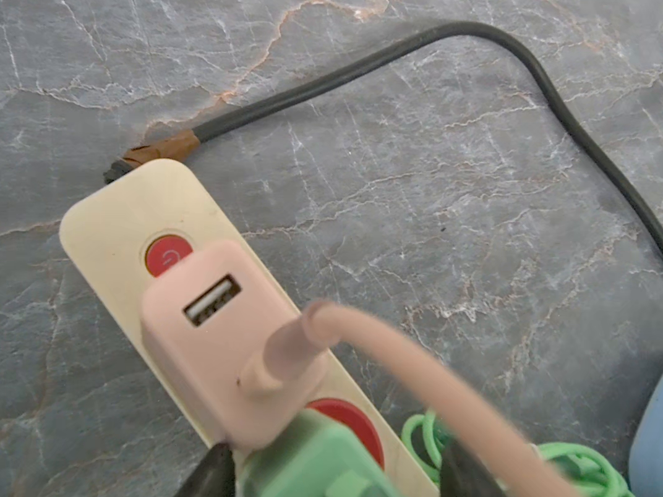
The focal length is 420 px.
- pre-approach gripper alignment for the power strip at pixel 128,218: 0.070 m left; 0.026 m up
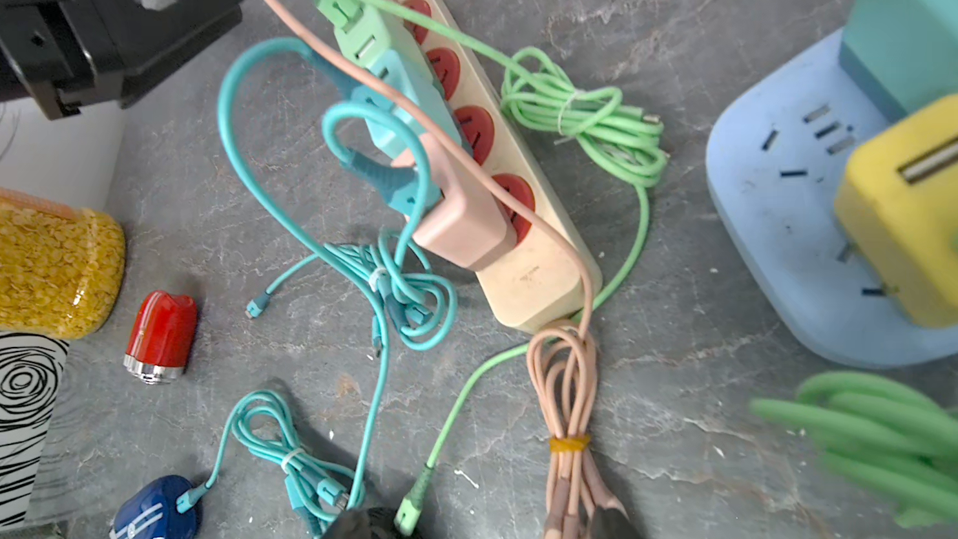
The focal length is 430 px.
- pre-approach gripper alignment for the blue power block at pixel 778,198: 0.099 m right; 0.047 m up
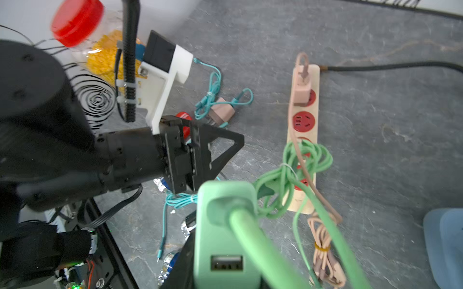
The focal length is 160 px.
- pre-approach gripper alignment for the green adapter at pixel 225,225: 0.001 m left; 0.031 m up
